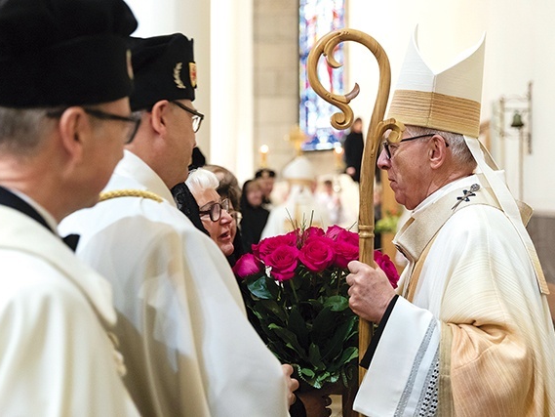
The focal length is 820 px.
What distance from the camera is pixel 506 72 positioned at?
1156 centimetres

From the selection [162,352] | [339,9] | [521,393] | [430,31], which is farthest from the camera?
[339,9]

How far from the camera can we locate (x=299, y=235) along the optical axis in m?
3.18

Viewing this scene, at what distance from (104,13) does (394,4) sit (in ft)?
49.1

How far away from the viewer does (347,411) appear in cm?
328

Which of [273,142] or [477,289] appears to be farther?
[273,142]

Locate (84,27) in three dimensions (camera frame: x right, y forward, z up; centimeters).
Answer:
(-37, 159, 35)

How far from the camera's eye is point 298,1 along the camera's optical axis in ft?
78.1

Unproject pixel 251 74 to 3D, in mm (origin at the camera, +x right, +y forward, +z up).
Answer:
(-757, 23680, 3841)

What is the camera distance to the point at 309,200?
15.5 m

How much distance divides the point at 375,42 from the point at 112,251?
157 centimetres

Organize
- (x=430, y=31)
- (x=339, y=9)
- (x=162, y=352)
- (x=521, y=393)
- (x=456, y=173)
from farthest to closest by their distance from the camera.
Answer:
1. (x=339, y=9)
2. (x=430, y=31)
3. (x=456, y=173)
4. (x=521, y=393)
5. (x=162, y=352)

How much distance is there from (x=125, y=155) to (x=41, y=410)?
0.90 meters

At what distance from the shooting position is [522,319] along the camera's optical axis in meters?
2.98

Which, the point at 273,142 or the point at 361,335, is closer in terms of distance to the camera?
the point at 361,335

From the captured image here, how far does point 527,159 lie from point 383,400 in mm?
8369

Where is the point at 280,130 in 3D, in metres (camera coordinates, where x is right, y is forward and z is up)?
(0.08, 23.49, 2.22)

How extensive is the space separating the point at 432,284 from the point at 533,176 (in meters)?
7.70

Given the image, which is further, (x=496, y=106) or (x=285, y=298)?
(x=496, y=106)

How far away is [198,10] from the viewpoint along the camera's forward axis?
505cm

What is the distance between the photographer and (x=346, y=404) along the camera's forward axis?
324 cm

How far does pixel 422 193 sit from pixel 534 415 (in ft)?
3.24

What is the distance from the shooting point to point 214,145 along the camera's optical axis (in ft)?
46.5
